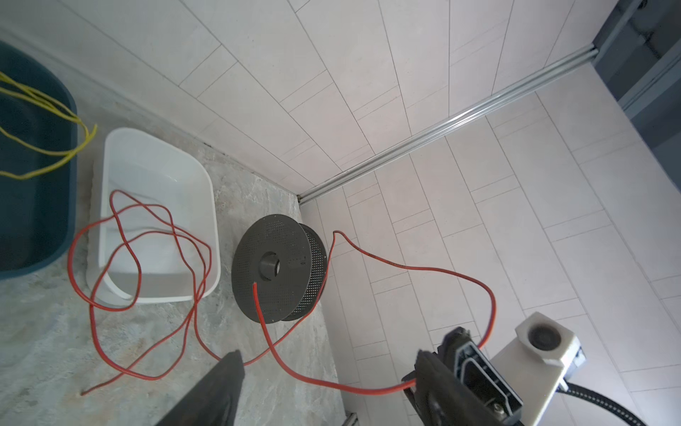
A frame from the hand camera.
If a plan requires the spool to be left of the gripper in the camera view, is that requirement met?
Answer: yes
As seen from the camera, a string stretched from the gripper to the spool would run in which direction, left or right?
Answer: left
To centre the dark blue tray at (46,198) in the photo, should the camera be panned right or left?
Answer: left
